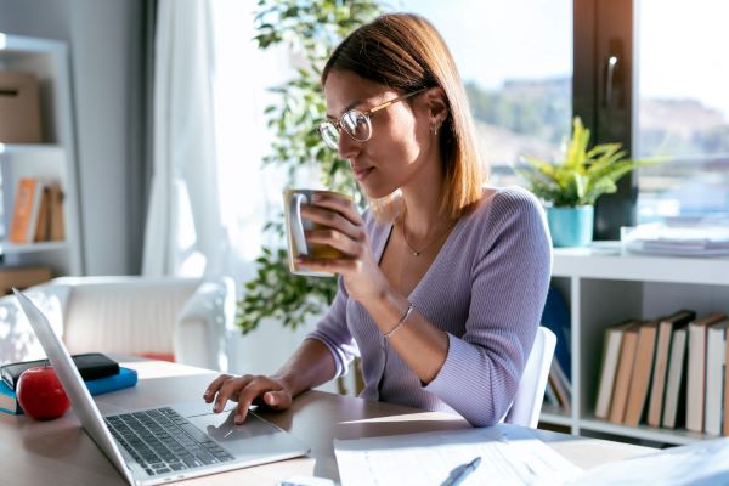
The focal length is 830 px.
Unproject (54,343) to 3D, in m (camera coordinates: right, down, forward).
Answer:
(-0.40, 0.13, 1.08)

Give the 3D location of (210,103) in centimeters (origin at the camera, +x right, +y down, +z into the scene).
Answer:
(-63, -57, 341)

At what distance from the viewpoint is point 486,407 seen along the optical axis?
4.06 ft

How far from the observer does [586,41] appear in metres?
2.77

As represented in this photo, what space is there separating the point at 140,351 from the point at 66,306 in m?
0.30

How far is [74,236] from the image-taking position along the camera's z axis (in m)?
3.61

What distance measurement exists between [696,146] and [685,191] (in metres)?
0.15

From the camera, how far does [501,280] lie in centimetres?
135

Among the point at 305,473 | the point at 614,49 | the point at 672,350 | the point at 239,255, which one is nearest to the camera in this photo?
the point at 305,473

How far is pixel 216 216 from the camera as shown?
3484 mm

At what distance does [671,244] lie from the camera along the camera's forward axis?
2.21 meters

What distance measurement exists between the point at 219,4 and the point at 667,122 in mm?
1807

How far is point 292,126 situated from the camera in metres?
3.30

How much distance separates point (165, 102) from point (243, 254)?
77cm

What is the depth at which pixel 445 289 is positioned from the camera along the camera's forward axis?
1.47 m

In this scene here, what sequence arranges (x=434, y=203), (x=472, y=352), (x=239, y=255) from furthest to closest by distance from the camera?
(x=239, y=255) > (x=434, y=203) > (x=472, y=352)

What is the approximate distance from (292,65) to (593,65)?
3.87 ft

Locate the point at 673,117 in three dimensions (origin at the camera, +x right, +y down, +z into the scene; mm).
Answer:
(993, -404, 2666)

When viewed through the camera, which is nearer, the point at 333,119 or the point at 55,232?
the point at 333,119

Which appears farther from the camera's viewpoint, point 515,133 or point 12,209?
point 12,209

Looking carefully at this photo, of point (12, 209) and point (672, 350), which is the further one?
point (12, 209)

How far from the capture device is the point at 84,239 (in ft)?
12.1

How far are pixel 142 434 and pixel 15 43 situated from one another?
2.66 meters
